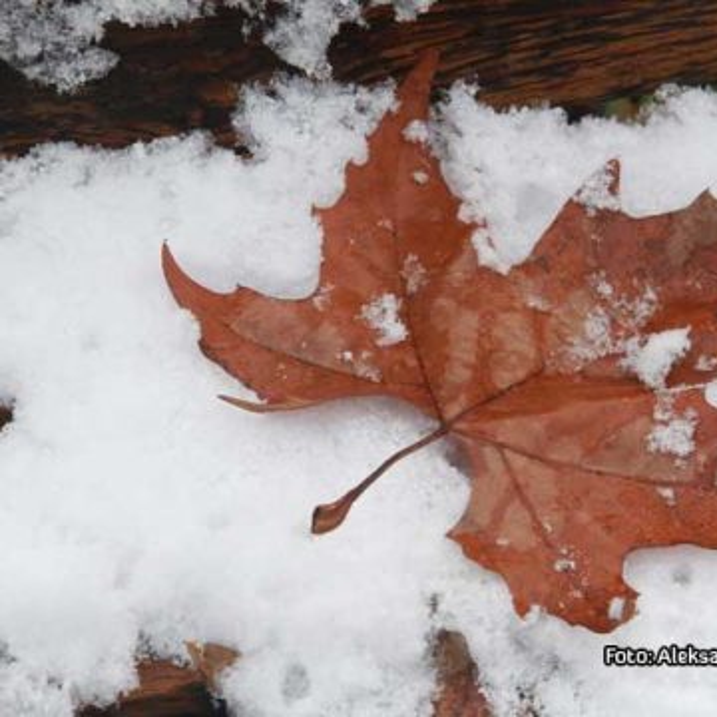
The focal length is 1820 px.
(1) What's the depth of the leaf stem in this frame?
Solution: 440 millimeters
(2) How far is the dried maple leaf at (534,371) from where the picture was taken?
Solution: 441 millimeters
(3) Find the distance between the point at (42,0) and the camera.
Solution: 453 millimeters
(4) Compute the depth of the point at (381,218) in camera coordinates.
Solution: 437 millimeters
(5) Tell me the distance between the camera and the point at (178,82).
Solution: 462 millimeters
